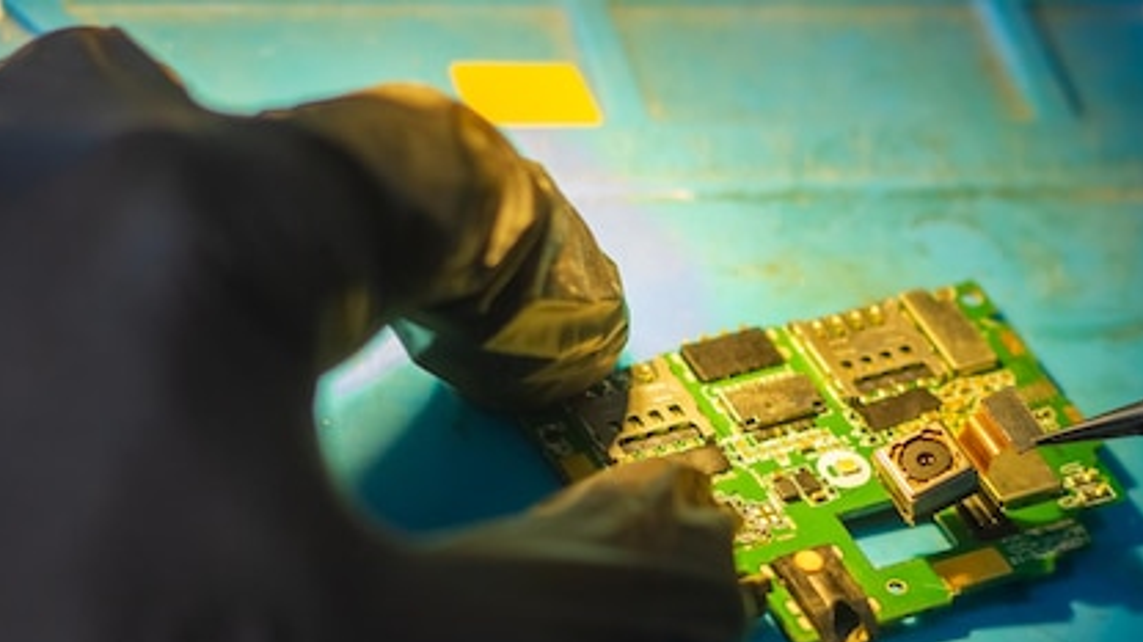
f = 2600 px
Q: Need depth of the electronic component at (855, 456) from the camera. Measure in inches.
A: I'd say 11.7 in.
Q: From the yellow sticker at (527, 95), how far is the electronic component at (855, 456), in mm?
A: They're about 77 mm apart.
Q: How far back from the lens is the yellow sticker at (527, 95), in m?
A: Roughly 0.341 m.
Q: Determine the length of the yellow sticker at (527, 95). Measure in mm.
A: It's about 20 mm long.
